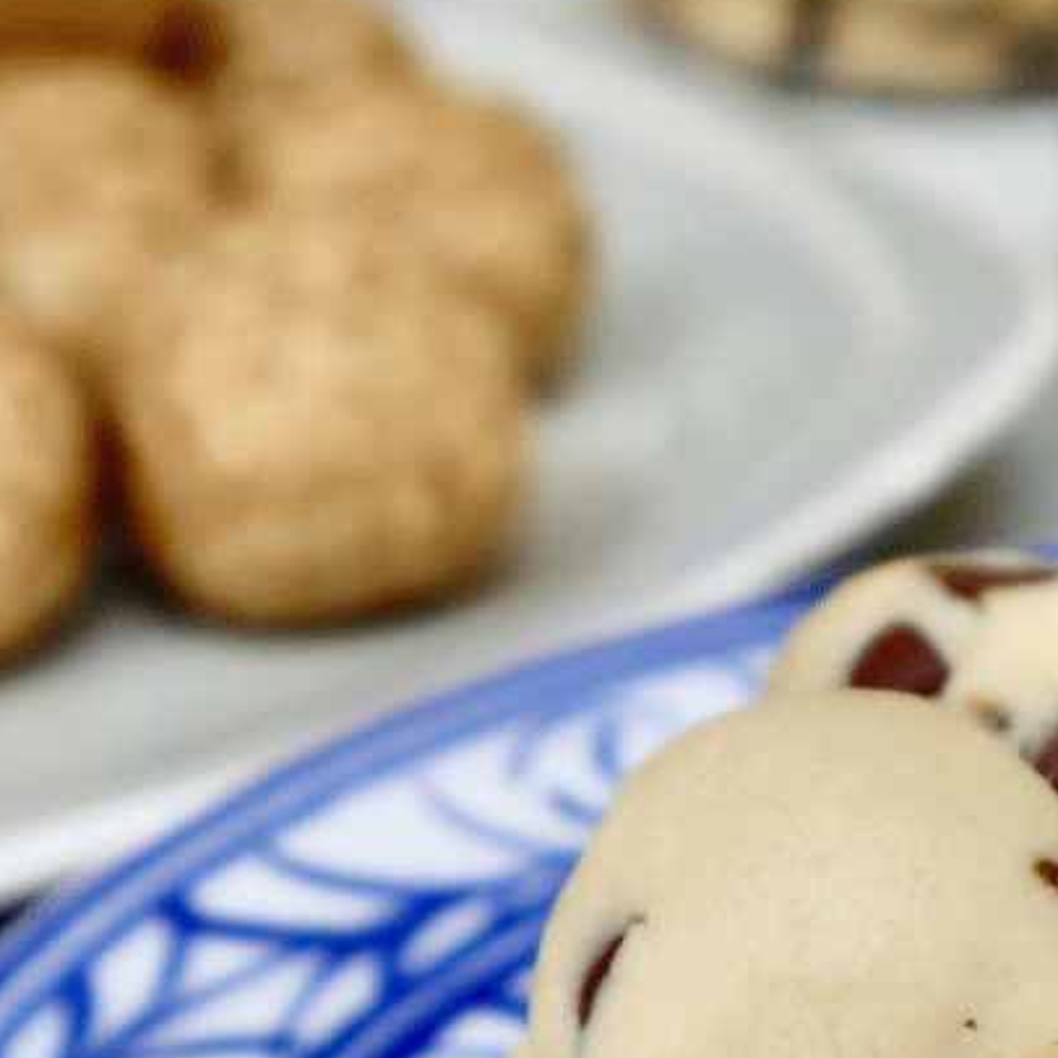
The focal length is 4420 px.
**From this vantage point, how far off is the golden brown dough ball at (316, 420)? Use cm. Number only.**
33.0

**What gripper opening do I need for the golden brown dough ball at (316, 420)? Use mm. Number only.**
32

